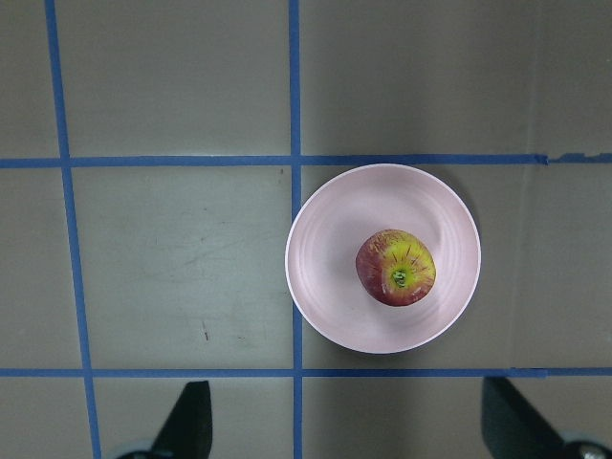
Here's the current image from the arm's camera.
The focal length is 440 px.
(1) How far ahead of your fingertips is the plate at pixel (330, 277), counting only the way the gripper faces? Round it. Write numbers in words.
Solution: Thirty-two centimetres
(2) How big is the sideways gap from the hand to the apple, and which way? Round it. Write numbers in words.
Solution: Right: seven centimetres
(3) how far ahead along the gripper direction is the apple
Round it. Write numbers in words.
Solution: Twenty-four centimetres
